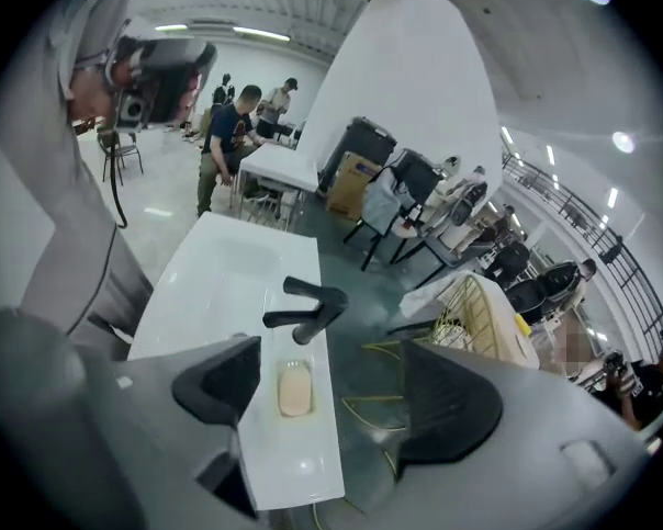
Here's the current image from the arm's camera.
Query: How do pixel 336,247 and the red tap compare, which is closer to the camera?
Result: There isn't a red tap in this view.
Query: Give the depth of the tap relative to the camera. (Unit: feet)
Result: 0.8 ft.
